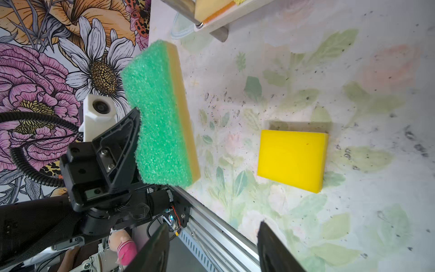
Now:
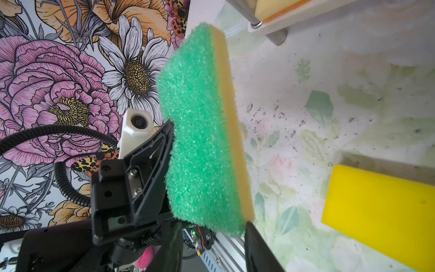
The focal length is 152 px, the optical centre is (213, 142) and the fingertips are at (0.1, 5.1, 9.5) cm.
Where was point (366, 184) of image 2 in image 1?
[279, 140]
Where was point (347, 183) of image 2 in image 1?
[269, 141]
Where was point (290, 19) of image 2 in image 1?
[222, 20]
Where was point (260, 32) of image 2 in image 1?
[204, 31]
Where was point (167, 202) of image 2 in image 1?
[137, 173]
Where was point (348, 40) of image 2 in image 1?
[267, 36]
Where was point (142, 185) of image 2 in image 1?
[114, 162]
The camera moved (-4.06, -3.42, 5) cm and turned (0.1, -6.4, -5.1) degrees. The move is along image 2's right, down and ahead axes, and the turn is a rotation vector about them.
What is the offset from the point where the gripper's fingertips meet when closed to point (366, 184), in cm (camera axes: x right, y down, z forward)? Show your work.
Same point in image 1: (279, 140)
Lens distortion: small
Without the rotation = (279, 140) rotated by (-0.1, 6.4, 5.1) degrees = (300, 147)
Shift in x = 300 - 366 = -66 px
Pixels from centre = 300 - 213 = 87 px
Depth = (focal length * move right - pixels from centre * move ahead) / shift = (152 * (-4.06) - 87 * 5) / (-66) = (-617.12 - 435) / (-66) = -1052.12 / (-66) = 15.9 cm
Right of the camera: about 16.0 cm
Down from the camera: about 4.1 cm
From the fingertips = (right, down, depth) - fingertips = (16.0, 4.1, 15.9) - (0.1, 5.1, 9.5) = (15.9, -1.0, 6.4) cm
Between the fingers? no
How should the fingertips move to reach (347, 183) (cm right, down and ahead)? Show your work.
Same point in image 1: (269, 141)
Lens distortion: small
Without the rotation = (269, 141) rotated by (-0.1, 6.4, 5.1) degrees = (289, 147)
Shift in x = 289 - 347 = -58 px
Pixels from centre = 289 - 213 = 76 px
Depth = (focal length * move right - pixels from centre * move ahead) / shift = (152 * (-4.06) - 76 * 5) / (-58) = (-617.12 - 380) / (-58) = -997.12 / (-58) = 17.2 cm
Right of the camera: about 15.2 cm
Down from the camera: about 4.3 cm
From the fingertips = (right, down, depth) - fingertips = (15.2, 4.3, 17.2) - (0.1, 5.1, 9.5) = (15.1, -0.8, 7.7) cm
Between the fingers? no
